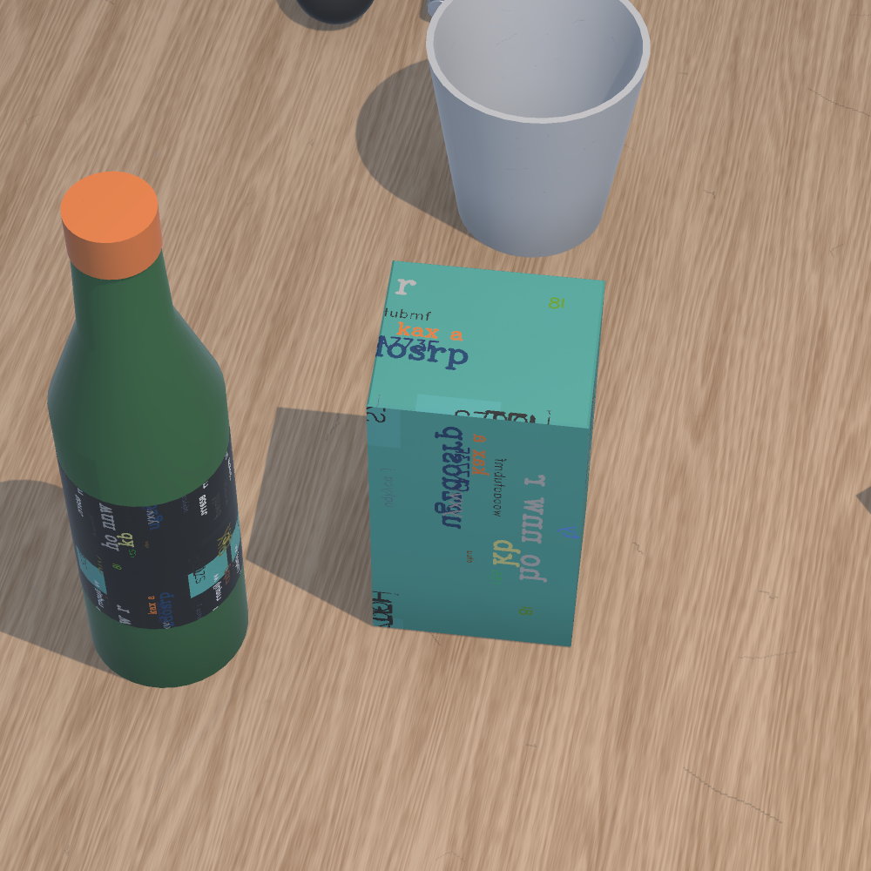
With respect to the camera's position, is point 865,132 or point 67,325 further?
point 865,132

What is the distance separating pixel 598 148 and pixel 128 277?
292 millimetres

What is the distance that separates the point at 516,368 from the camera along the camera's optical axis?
0.867 meters

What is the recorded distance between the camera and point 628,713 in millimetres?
942

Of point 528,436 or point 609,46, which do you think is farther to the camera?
point 609,46

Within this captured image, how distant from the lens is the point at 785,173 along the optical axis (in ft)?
3.640

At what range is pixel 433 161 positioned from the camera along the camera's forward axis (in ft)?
3.653

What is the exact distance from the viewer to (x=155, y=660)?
0.934 m

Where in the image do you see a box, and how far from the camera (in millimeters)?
(482, 450), 870 millimeters

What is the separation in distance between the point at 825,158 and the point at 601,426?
0.181 metres

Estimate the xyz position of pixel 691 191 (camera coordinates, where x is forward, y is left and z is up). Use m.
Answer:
(1.103, -0.111, 0.106)

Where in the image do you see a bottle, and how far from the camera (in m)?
[144,450], 0.836 m

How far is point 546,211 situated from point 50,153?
227 mm

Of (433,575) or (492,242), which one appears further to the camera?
(492,242)

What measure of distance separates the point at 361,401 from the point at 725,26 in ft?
0.896

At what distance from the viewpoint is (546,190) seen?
103.7cm

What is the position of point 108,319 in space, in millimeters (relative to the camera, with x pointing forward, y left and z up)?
(803, 103, 37)

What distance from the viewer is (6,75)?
114.5 cm

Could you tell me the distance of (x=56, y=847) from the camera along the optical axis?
0.908 m
